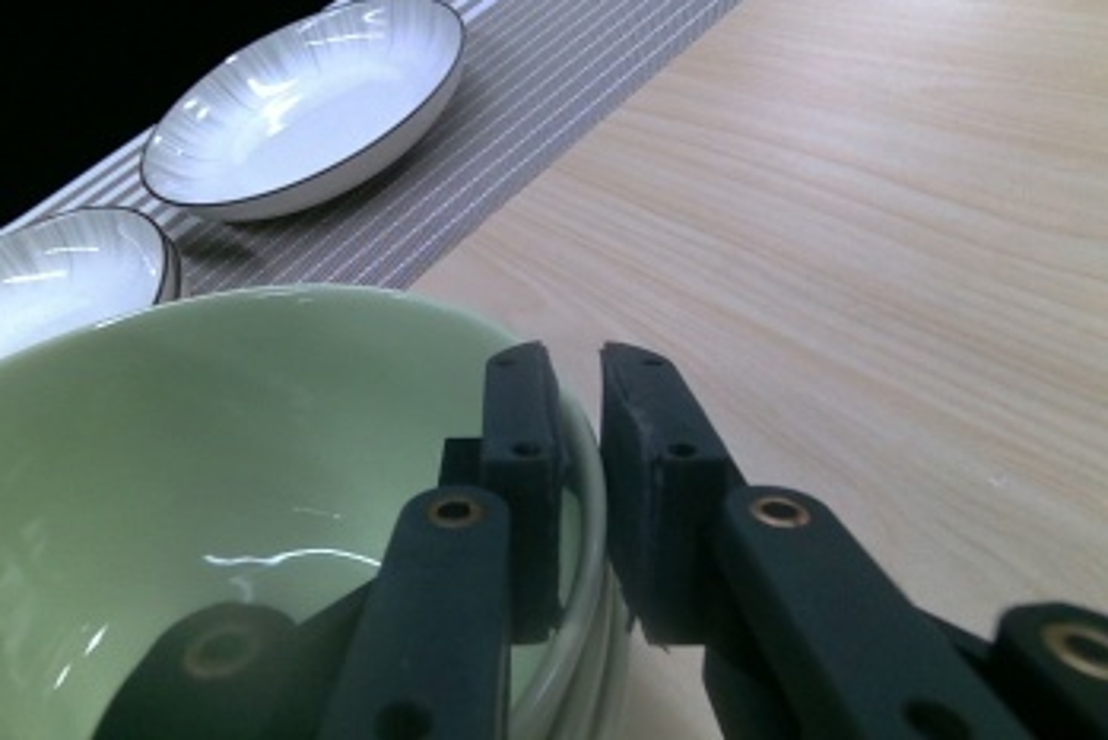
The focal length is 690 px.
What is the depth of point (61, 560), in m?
0.167
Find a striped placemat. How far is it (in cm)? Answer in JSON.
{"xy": [573, 39], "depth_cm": 36.7}
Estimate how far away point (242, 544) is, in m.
0.189
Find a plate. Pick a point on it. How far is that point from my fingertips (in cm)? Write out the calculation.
Where the fingertips would meet: at (567, 397), depth ≈ 11.2 cm
Plate: at (325, 96), depth ≈ 41.1 cm
Ahead = object depth - fingertip depth = 41.1 - 11.2 = 29.9 cm
Right of the fingertips ≈ -12.1 cm
Down from the fingertips ≈ -16.2 cm
Distance = sqrt(ahead^2 + right^2 + down^2) = sqrt(29.9^2 + (-12.1)^2 + (-16.2)^2) = 36.1 cm
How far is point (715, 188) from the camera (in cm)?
26.3
